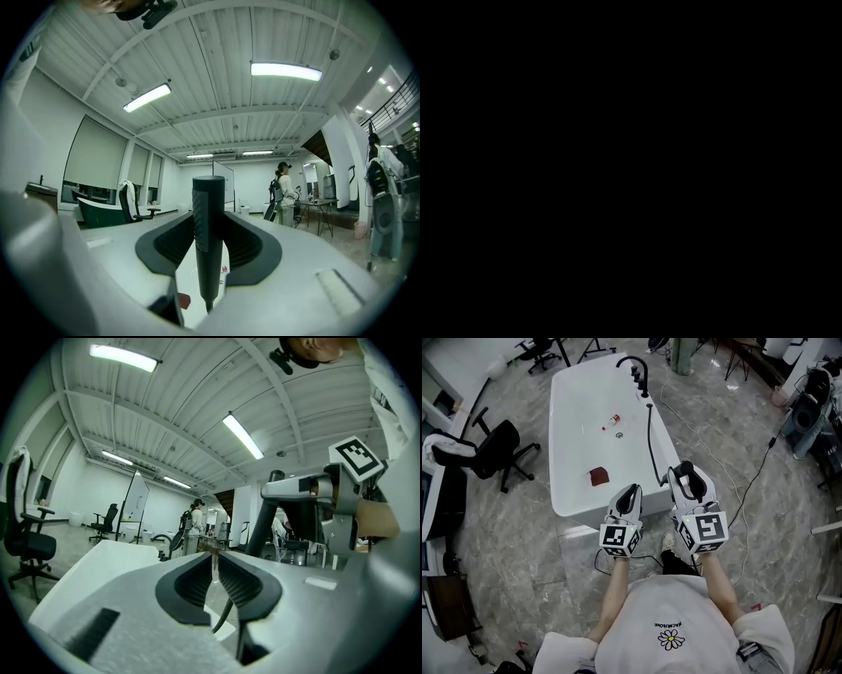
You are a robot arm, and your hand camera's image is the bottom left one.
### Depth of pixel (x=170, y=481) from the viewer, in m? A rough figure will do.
around 4.50m

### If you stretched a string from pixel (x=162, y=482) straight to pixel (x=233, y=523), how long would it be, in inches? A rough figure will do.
around 144in

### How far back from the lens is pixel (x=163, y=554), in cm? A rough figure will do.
around 88cm

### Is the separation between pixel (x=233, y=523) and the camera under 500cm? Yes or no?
yes

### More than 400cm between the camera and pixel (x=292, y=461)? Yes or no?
no

